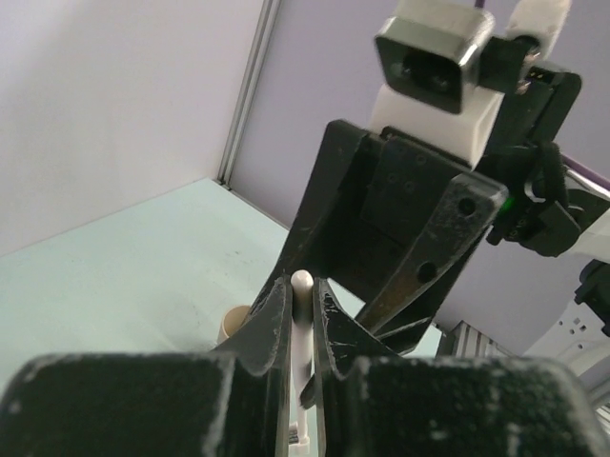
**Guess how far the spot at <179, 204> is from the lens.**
84.4 cm

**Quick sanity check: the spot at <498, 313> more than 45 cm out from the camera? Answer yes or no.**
Yes

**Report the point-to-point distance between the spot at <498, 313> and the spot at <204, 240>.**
67.9 cm

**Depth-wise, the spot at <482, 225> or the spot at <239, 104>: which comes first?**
The spot at <482, 225>

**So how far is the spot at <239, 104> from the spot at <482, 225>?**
86.0 cm

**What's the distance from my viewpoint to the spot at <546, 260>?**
75.9 cm

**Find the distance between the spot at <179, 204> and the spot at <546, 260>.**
79.7 cm

